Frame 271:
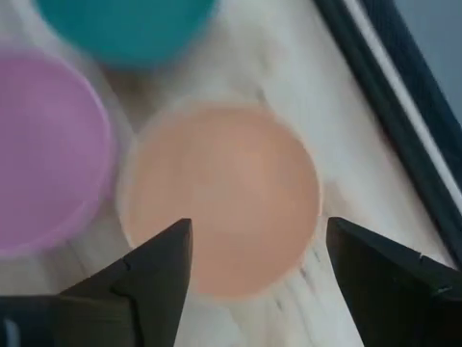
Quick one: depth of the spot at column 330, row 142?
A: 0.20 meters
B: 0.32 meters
B
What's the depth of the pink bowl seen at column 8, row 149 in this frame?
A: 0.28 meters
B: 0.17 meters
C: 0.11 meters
A
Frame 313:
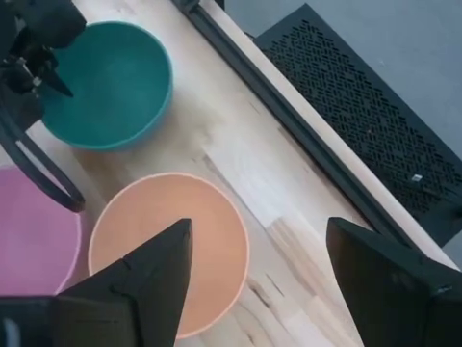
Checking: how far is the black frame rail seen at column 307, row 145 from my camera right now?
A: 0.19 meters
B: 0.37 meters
B
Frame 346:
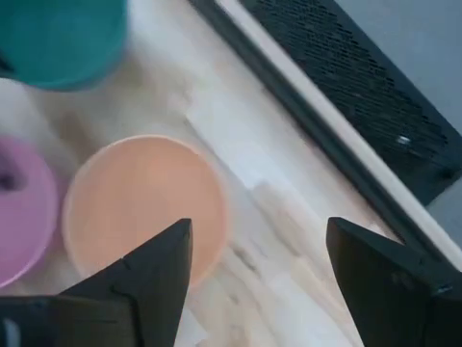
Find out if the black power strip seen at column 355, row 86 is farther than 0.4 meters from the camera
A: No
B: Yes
B
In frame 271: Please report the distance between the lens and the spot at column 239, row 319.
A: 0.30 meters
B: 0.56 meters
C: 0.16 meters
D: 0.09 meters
A
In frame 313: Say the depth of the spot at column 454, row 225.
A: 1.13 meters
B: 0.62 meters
B
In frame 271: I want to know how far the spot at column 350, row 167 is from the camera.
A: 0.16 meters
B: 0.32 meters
B
